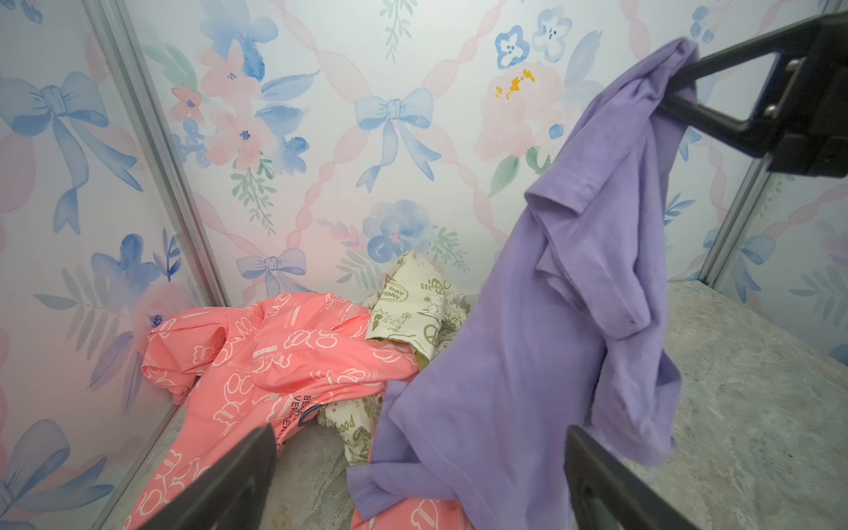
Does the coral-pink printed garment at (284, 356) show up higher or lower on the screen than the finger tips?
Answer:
In the image, the coral-pink printed garment at (284, 356) appears higher than the finger tips.
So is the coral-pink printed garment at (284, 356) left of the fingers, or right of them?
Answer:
Pretty sure it's left.
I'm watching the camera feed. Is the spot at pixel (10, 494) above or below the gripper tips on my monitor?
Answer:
The spot at pixel (10, 494) appears below the gripper tips in the frame.
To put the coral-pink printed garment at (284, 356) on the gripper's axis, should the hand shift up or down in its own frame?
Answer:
Go down.
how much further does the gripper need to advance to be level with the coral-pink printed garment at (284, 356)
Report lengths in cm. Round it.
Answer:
That'd be 22 cm.
